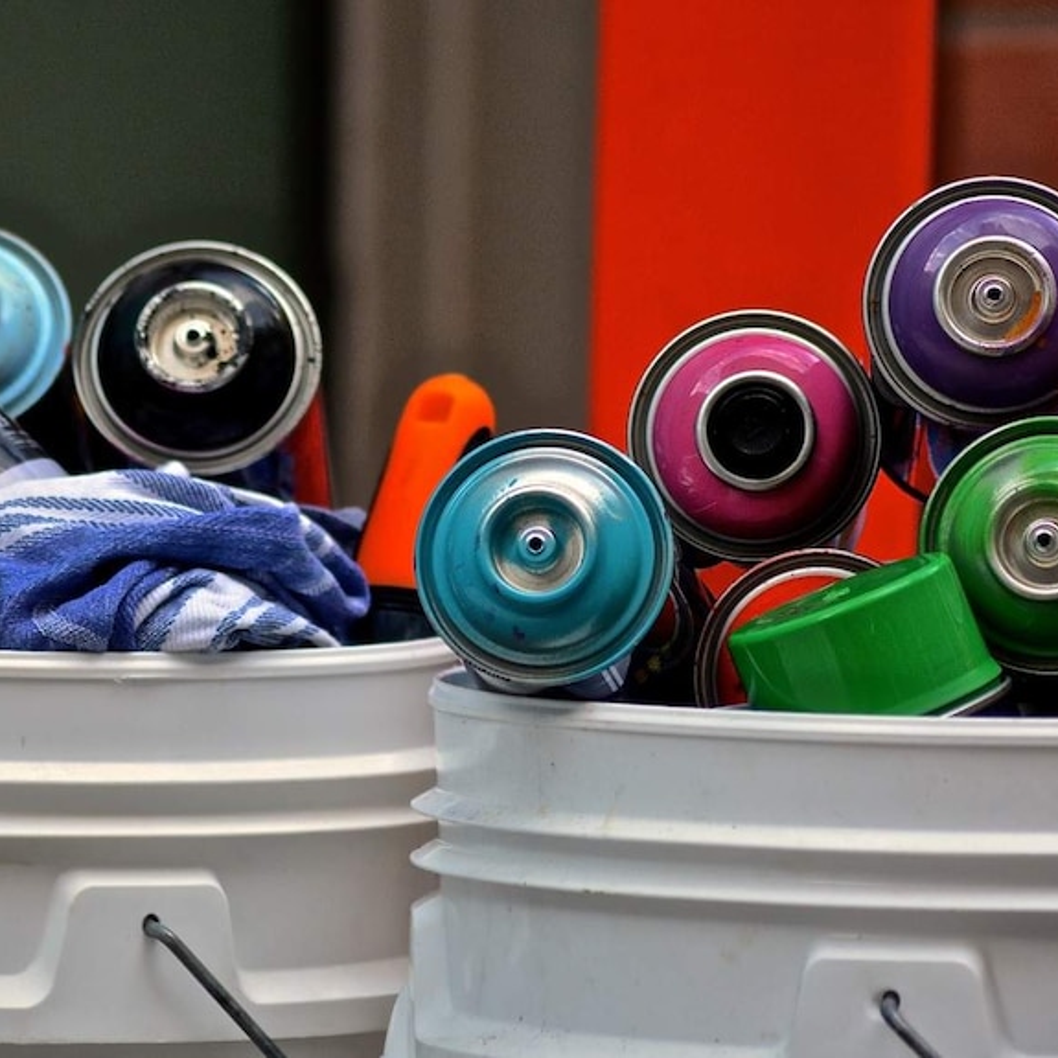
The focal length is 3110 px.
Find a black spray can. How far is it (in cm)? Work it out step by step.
Position in the image: (207, 368)
Edges: (103, 282), (330, 475)
Apparent size = sqrt((330 - 103)**2 + (475 - 282)**2) = 298 px
True size ~ 8.5 cm
Depth = focal length * true size / apparent size = 3110 * 8.5 / 298 = 88.7 cm
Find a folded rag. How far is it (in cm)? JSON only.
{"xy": [138, 569], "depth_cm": 75.2}
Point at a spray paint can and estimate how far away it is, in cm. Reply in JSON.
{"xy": [987, 317], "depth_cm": 69.9}
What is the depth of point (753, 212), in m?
1.125
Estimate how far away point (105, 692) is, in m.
0.725
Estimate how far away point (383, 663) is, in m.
0.745
